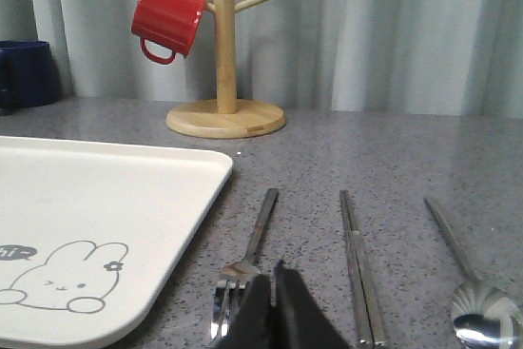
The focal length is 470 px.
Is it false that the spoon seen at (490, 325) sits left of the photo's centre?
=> yes
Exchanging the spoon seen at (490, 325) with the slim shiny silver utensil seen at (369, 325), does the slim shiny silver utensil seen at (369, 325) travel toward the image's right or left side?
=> right
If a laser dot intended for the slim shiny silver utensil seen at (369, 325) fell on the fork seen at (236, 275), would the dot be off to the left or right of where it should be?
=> left
